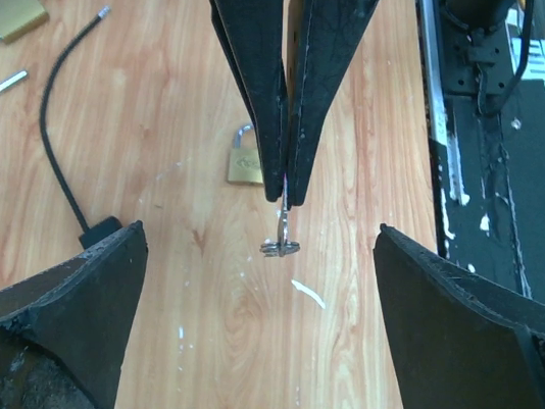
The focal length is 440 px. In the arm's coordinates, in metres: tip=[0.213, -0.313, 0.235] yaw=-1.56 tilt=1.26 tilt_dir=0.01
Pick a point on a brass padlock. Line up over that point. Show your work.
Brass padlock: pixel (243, 170)
Going straight down, the gripper lands at: (263, 303)
Error right in the picture: about -0.018 m
Error up in the picture: about 0.113 m
Picture right, in the arm's axes = (cos(yaw), sin(yaw)) = (cos(-1.56), sin(-1.56)) = (0.011, -1.000)
Picture up, in the arm's axes = (-sin(yaw), cos(yaw)) = (1.000, 0.011)
Move = error right * picture right + error up * picture up = -0.018 * (0.011, -1.000) + 0.113 * (1.000, 0.011) = (0.113, 0.019) m
Goal = tip + move = (0.213, -0.313) + (0.113, 0.019) = (0.326, -0.294) m
Length of the move = sqrt(0.113^2 + 0.019^2) = 0.115 m
Lined up before moving (within 0.02 m)? 0.115 >= 0.02, so no
